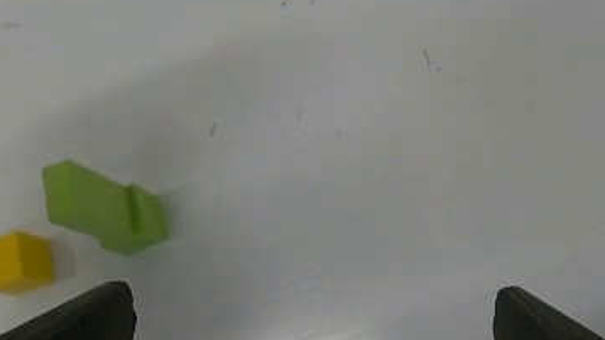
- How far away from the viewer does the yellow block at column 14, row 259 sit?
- 13.0in
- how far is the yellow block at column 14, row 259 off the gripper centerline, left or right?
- 6.1in left
